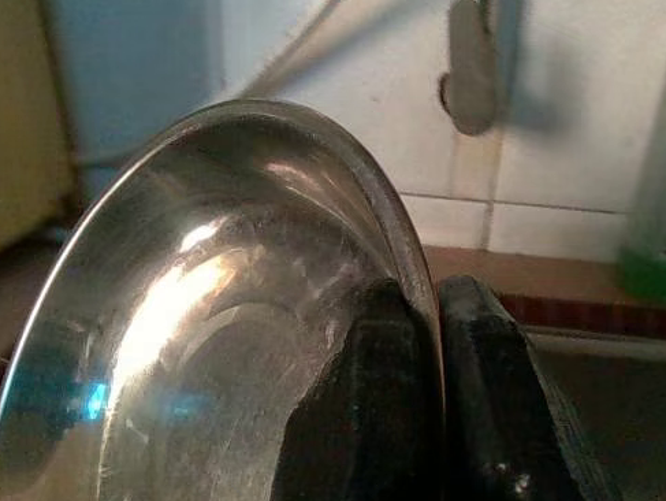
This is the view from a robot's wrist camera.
Question: Find the real distance, not the image one, between pixel 505,318 and pixel 543,63. I need it in centimetres. Answer in a sentence.
Answer: It's about 30.9 cm.

Question: Tell me the distance between pixel 192,460 and pixel 192,437. I need it in centimetres. Tell me briefly.
Answer: About 0.6 cm apart.

Question: From the camera's point of view, is pixel 192,460 or pixel 505,318 farther away? Answer in a sentence.
Answer: It's pixel 192,460.

Question: How far into the scene is pixel 192,437, counting from the camera (centimetres)? Tell me briefly.
Answer: Roughly 16.0 cm from the viewpoint.

Question: What distance separates pixel 432,74 from the camera (centimetres)? Answer in a sentence.
Answer: Pixel 432,74 sits about 34.9 cm away.

Question: i need the depth for pixel 298,144
I need it in centimetres. Tell me briefly.
Answer: Estimated at 12.5 cm.

Question: Could you work out the distance between pixel 544,140 and pixel 432,74 (centimetres)? Tell me briefly.
Answer: Around 8.6 cm, point to point.

Question: Report the depth value at pixel 544,140. I need it in centimetres. Tell me briefly.
Answer: 35.4 cm.

